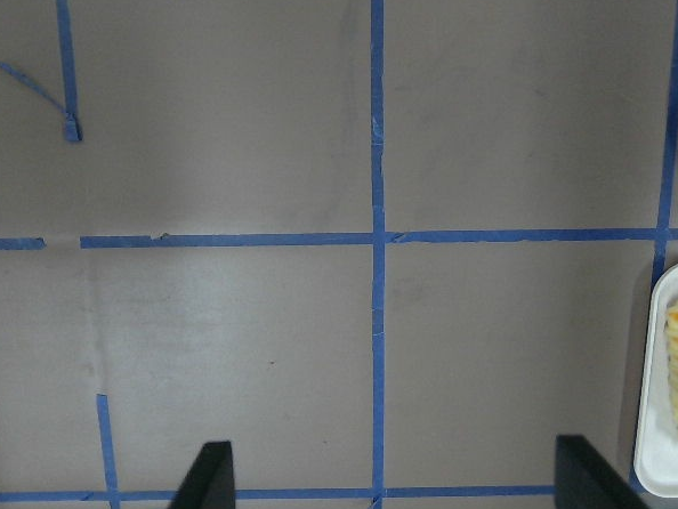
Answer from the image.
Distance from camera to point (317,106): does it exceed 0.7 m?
No
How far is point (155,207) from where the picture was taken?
0.441 m
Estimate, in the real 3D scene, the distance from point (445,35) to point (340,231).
0.174 m
